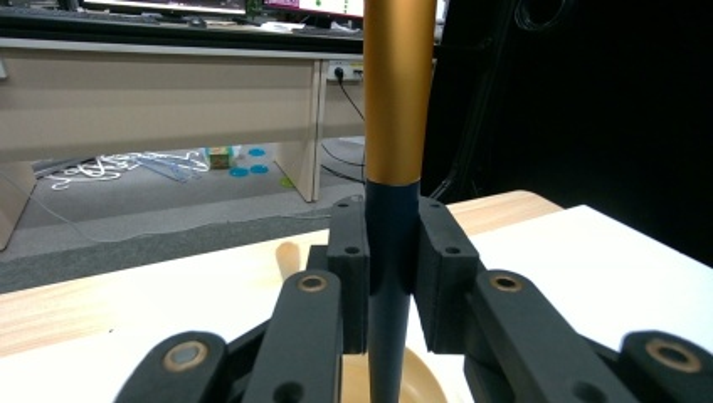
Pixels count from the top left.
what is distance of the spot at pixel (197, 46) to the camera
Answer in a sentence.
The spot at pixel (197, 46) sits 106.7 centimetres from the camera.

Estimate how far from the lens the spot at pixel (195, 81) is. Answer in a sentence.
The spot at pixel (195, 81) lies at roughly 132.1 centimetres from the camera.

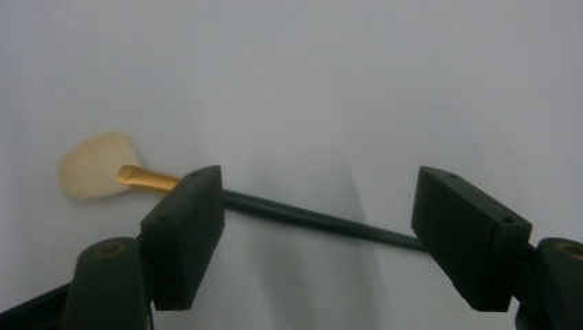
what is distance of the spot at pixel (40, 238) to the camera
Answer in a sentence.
The spot at pixel (40, 238) sits 11.1 centimetres from the camera.

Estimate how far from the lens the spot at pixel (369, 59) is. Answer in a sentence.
The spot at pixel (369, 59) lies at roughly 15.2 centimetres from the camera.

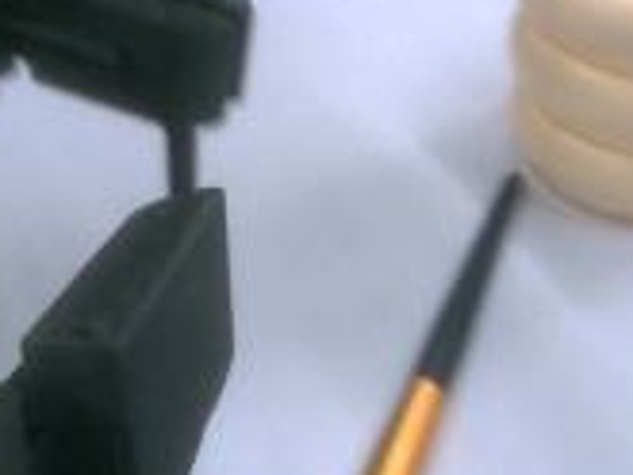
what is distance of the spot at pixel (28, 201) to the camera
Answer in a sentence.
The spot at pixel (28, 201) sits 35.3 centimetres from the camera.

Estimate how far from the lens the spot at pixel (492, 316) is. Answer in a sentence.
The spot at pixel (492, 316) lies at roughly 28.0 centimetres from the camera.

